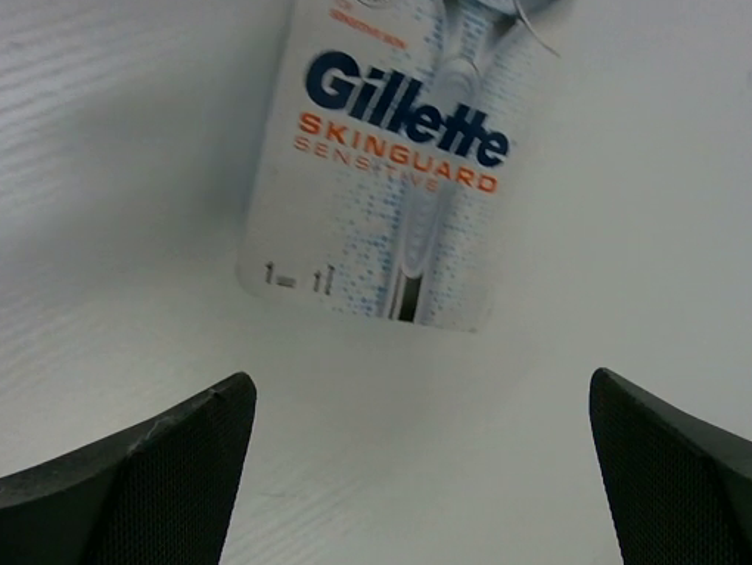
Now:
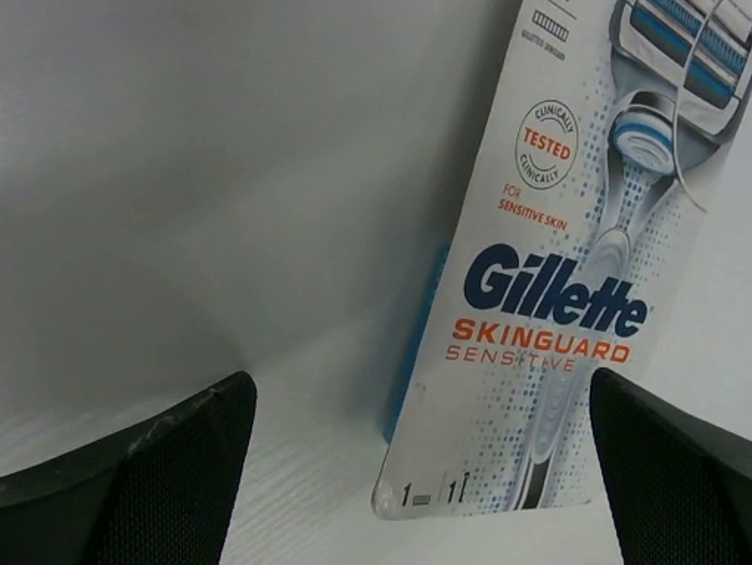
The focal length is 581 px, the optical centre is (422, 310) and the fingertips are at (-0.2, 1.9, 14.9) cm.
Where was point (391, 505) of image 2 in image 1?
[254, 278]
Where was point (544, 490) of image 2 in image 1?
[420, 305]
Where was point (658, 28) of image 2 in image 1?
out of view
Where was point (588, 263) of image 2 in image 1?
[436, 86]
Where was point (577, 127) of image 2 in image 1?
out of view
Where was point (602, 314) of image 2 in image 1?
[460, 140]
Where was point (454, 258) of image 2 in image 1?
[292, 55]
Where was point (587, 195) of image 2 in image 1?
[423, 20]
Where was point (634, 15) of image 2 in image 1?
out of view
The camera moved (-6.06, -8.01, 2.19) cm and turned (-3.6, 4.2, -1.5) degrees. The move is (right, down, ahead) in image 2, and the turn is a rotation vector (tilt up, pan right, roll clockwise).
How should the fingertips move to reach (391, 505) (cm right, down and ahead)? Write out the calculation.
Match in image 1: (254, 278)
Lens distortion: small
Without the rotation = (254, 278) rotated by (3.6, -4.2, 1.5) degrees = (207, 235)
Disparity in y = 235 - 505 = -270 px
Pixels from centre = 235 - 310 = -75 px
Depth = (focal length × move down - pixels from centre × move ahead) / disparity = (581 × (-8.01) - (-75) × 2.19) / (-270) = (-4653.81 - (-164.25)) / (-270) = -4489.56 / (-270) = 16.6 cm
Right of the camera = (x - centre x) × depth / focal length = (391 - 422) × 16.6 / 581 = -0.9 cm
Down from the camera = (y - centre y) × depth / focal length = (505 - 310) × 16.6 / 581 = 5.6 cm
Offset = (right, down, depth) - fingertips = (-0.9, 5.6, 16.6) - (-0.2, 1.9, 14.9) = (-0.7, 3.7, 1.7) cm
Between the fingers? no
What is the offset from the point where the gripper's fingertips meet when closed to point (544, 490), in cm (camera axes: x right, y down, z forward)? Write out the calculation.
Match in image 1: (420, 305)
Lens distortion: small
Without the rotation = (420, 305) rotated by (3.6, -4.2, 1.5) degrees = (378, 268)
Disparity in y = 268 - 490 = -222 px
Pixels from centre = 268 - 310 = -42 px
Depth = (focal length × move down - pixels from centre × move ahead) / disparity = (581 × (-8.01) - (-42) × 2.19) / (-222) = (-4653.81 - (-91.98)) / (-222) = -4561.83 / (-222) = 20.5 cm
Right of the camera = (x - centre x) × depth / focal length = (544 - 422) × 20.5 / 581 = 4.3 cm
Down from the camera = (y - centre y) × depth / focal length = (490 - 310) × 20.5 / 581 = 6.4 cm
Offset = (right, down, depth) - fingertips = (4.3, 6.4, 20.5) - (-0.2, 1.9, 14.9) = (4.5, 4.5, 5.6) cm
Between the fingers? no
